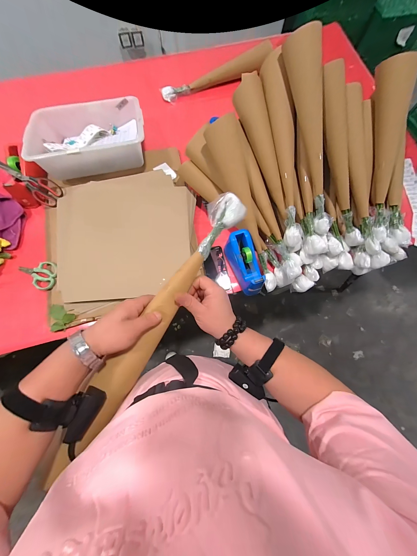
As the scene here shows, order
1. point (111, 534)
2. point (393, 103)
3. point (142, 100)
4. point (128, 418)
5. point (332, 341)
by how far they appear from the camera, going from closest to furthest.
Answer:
point (111, 534)
point (128, 418)
point (393, 103)
point (142, 100)
point (332, 341)

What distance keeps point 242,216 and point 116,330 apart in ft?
0.946

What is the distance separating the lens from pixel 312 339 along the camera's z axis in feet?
4.839

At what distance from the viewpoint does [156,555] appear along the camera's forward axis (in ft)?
0.532

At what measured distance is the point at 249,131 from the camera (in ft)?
2.172

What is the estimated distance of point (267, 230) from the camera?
718 millimetres

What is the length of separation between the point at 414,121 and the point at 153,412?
5.269ft

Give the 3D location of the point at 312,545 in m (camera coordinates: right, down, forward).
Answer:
(0.073, 0.187, 0.145)

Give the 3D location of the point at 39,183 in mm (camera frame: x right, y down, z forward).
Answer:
(-604, -339, 738)

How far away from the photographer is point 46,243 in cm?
75.8

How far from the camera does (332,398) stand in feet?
1.019

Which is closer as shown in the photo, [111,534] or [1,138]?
[111,534]

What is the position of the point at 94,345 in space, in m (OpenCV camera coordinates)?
(-0.165, 0.097, 0.299)

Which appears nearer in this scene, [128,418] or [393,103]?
[128,418]

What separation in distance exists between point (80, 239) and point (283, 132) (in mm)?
748

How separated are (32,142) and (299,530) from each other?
3.714 feet

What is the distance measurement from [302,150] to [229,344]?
640 mm

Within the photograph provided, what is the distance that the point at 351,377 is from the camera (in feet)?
4.840

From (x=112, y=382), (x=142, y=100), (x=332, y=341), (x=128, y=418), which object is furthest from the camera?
(x=332, y=341)

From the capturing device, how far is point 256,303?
4.948 feet

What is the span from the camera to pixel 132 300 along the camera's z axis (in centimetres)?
34.7

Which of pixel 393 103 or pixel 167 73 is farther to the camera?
pixel 167 73

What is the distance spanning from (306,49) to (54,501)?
99.4 centimetres
